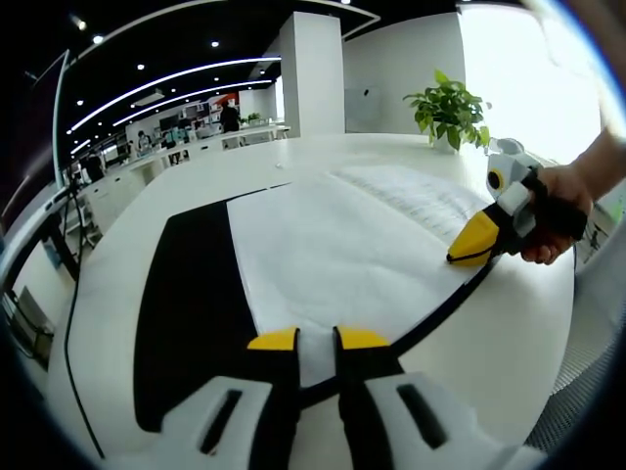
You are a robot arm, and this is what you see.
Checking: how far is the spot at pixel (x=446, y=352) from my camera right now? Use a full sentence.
The distance between the lens and the spot at pixel (x=446, y=352) is 0.098 metres.

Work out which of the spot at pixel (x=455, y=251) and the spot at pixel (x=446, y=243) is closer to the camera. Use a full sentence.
The spot at pixel (x=455, y=251) and the spot at pixel (x=446, y=243) differ in depth, and the closer of them is the spot at pixel (x=455, y=251).

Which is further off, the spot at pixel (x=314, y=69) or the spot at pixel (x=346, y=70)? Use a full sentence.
For the spot at pixel (x=314, y=69) versus the spot at pixel (x=346, y=70), the deeper object is the spot at pixel (x=346, y=70).

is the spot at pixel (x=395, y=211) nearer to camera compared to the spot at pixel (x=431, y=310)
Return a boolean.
false

